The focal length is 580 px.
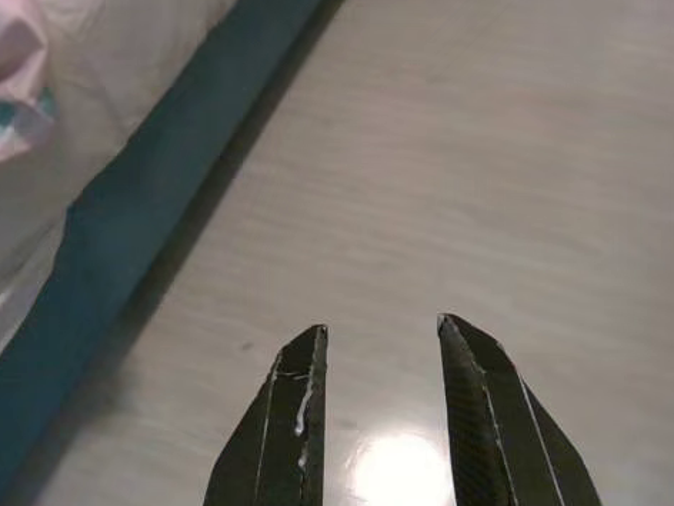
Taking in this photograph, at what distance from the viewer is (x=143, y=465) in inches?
31.26

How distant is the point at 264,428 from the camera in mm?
81

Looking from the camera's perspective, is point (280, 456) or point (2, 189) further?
point (2, 189)

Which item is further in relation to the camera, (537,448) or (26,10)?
(26,10)

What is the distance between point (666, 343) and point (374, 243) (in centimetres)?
43.6

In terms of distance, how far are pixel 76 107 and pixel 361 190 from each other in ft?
1.629

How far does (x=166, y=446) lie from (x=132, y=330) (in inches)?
7.39

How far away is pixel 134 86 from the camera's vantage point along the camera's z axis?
0.701 metres

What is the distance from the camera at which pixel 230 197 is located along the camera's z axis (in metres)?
1.029

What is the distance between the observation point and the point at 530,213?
3.064 feet

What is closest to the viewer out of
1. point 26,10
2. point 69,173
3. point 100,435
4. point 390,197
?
point 26,10

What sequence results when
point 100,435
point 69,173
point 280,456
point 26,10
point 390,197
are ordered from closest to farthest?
point 280,456, point 26,10, point 69,173, point 100,435, point 390,197

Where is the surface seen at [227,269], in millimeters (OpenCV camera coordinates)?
(-173, 26, 937)

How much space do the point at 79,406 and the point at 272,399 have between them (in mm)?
861

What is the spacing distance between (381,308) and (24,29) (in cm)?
56.9

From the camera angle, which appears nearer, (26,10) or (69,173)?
(26,10)

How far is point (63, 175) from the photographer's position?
61.4 centimetres

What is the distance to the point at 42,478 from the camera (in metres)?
0.801

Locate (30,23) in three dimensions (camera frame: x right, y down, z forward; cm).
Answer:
(-25.2, -18.8, 47.9)

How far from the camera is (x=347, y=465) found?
2.453 feet

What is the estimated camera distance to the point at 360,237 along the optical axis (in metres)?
0.943

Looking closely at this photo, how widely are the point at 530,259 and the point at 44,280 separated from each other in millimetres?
660

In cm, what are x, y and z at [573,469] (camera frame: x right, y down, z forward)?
(3.0, 2.7, 7.4)
